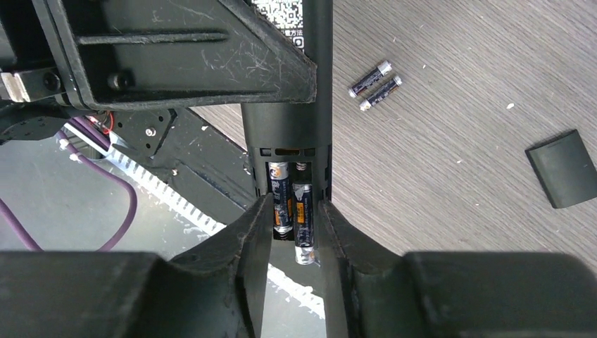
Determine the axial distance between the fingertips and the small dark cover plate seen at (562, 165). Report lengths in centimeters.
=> approx. 8.8 cm
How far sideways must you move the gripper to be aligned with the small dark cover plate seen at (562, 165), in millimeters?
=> 230 mm to the right
